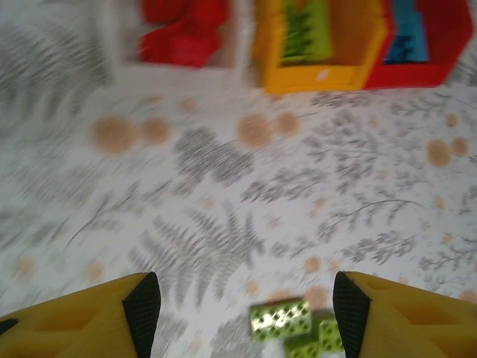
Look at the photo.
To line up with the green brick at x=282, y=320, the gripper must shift right.
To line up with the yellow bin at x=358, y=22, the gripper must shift right.
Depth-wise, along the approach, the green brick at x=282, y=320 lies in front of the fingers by 0.137 meters.
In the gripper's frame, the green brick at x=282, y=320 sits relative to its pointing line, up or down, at 0.190 meters down.
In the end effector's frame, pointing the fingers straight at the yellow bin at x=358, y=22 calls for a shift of 0.124 meters right and 0.089 meters up.
